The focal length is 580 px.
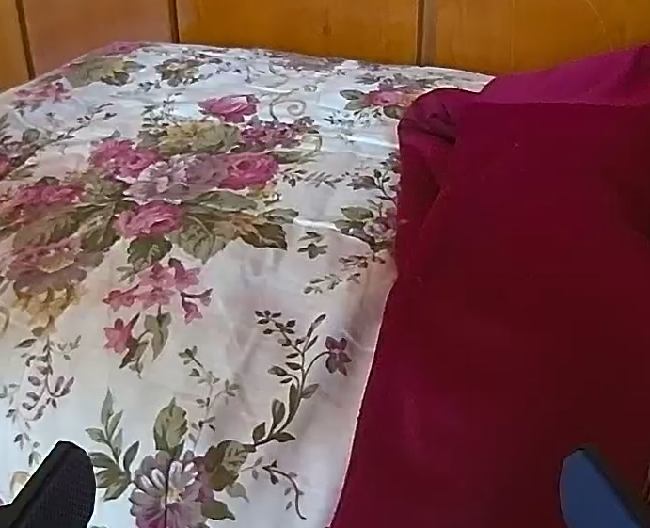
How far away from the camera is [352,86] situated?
0.54 m

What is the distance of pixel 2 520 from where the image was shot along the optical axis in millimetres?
76

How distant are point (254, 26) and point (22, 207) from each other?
19.65 inches

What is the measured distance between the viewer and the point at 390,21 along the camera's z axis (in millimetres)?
691

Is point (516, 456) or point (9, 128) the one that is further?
point (9, 128)

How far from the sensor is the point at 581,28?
595mm

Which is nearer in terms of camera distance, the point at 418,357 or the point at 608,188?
the point at 418,357

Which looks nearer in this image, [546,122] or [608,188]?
[608,188]

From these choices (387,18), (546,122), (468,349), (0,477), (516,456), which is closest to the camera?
(516,456)

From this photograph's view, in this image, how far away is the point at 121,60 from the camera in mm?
612

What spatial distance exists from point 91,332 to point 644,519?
0.848 ft

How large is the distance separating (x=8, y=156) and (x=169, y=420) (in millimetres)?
351

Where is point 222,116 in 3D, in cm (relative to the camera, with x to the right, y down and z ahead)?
(-9.1, -13.2, 50.3)

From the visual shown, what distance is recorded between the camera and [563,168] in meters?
0.32

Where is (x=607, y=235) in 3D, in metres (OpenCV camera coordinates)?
(0.136, -0.015, 0.258)

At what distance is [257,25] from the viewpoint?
2.504 feet

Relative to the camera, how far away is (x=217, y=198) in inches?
15.12

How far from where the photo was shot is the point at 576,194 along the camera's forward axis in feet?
0.96

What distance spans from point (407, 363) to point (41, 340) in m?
0.19

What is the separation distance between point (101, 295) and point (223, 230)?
0.08 m

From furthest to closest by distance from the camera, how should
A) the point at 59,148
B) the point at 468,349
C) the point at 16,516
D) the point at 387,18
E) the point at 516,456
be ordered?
the point at 387,18 > the point at 59,148 > the point at 468,349 > the point at 516,456 > the point at 16,516

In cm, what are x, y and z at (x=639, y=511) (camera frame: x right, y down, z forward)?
(5.1, 4.0, 7.9)

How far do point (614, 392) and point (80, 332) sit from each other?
0.25 meters
